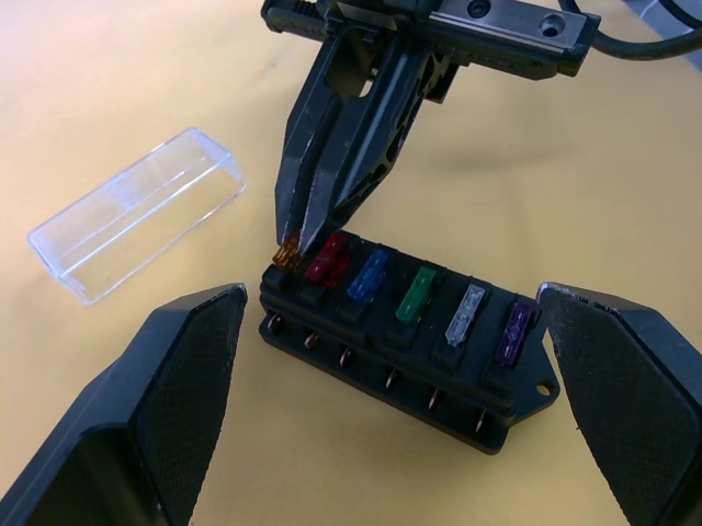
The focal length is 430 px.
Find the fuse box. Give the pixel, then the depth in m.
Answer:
(402, 345), 0.147 m

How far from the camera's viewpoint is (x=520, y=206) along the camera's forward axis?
195 mm

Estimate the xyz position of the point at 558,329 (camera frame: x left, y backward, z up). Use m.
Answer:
(-0.046, -0.095, -0.015)

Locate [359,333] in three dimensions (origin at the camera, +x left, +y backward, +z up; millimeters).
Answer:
(-3, -151, -25)

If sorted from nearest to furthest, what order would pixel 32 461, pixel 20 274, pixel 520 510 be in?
pixel 32 461 < pixel 520 510 < pixel 20 274

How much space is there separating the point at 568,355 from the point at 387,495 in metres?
0.078

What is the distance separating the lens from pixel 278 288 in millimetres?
160

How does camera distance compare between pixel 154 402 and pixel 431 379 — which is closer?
pixel 154 402

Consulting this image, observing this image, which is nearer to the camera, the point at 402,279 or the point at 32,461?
the point at 32,461

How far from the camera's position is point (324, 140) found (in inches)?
5.66

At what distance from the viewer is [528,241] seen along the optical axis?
18.5cm

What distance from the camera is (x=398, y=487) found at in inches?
5.39

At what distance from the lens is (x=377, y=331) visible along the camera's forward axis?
0.150 metres

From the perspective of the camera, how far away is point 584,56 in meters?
0.119

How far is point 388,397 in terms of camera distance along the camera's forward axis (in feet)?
0.496

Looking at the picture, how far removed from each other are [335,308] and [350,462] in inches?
2.04

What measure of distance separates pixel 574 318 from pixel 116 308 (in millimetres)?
178

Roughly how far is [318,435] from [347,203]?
80mm
